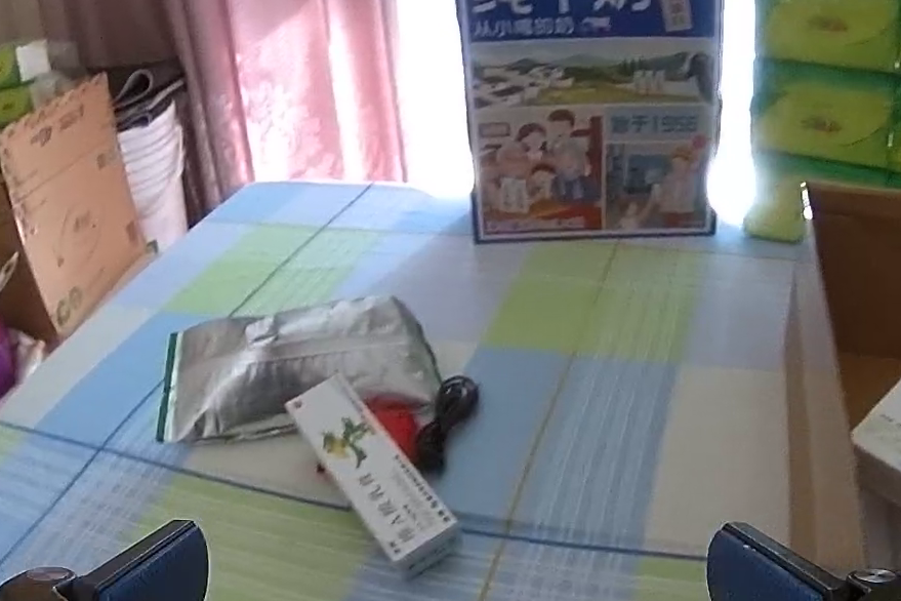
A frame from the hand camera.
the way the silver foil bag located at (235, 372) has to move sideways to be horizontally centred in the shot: right.
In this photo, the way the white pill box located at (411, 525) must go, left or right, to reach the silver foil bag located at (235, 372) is left.
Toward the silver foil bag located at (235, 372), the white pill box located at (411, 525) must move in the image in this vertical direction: up.
